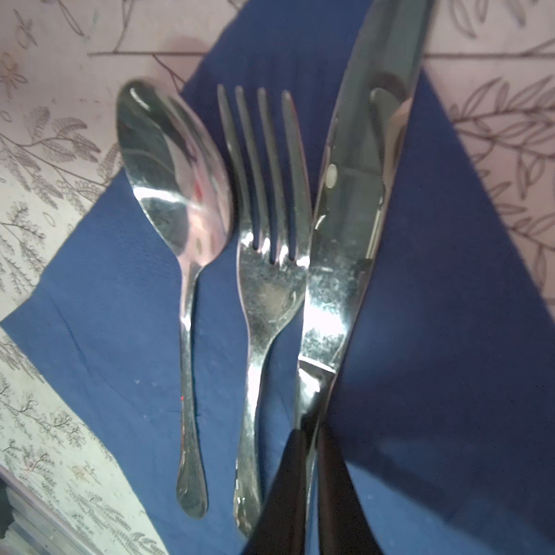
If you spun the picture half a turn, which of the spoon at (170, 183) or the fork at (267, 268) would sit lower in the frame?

The spoon

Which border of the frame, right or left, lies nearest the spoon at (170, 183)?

Left

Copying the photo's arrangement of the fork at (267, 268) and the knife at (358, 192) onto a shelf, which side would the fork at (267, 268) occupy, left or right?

Left

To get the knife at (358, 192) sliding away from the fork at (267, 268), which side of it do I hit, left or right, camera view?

Left

